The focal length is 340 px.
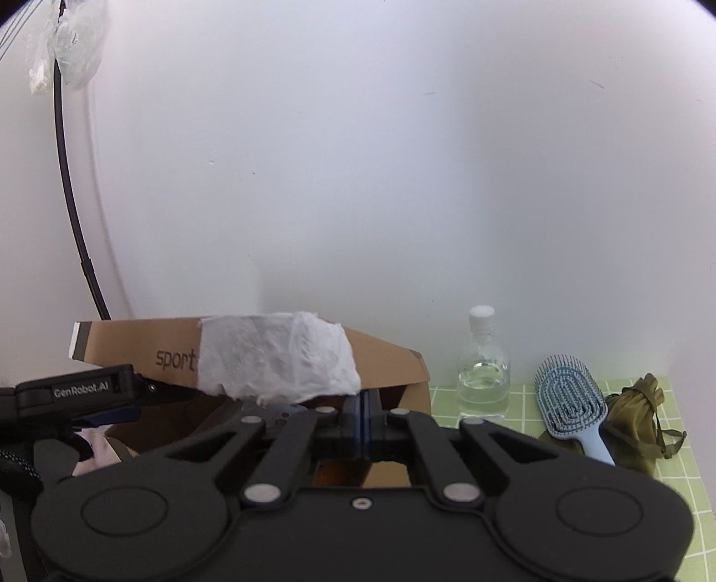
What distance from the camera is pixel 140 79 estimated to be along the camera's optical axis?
0.430m

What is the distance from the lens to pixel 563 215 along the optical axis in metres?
0.315

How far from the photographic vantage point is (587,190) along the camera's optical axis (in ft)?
0.965

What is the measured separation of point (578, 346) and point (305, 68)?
1.584 feet

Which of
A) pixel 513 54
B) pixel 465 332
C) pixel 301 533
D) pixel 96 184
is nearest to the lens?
pixel 301 533

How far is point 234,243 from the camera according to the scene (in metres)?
0.475

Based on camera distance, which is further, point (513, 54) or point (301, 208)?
point (301, 208)

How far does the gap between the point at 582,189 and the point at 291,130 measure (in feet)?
1.140

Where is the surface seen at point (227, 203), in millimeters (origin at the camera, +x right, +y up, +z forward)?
(-188, 128, 455)

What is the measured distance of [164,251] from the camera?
0.537 meters

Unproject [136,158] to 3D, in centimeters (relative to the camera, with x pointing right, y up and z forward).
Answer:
(-40.5, 24.9, 49.1)

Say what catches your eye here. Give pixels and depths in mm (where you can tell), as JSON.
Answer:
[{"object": "green grid mat", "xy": [692, 492]}, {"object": "olive drawstring pouch", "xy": [640, 419], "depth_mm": 219}, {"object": "blue hairbrush", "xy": [571, 401], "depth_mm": 299}, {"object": "clear water bottle", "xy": [483, 365]}]

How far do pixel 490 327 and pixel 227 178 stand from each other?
395mm

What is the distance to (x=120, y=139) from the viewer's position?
1.611ft

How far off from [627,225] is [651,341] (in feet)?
0.526

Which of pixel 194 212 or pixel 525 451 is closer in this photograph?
pixel 525 451

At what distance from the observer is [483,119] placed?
31.0 cm

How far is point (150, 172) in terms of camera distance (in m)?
0.489
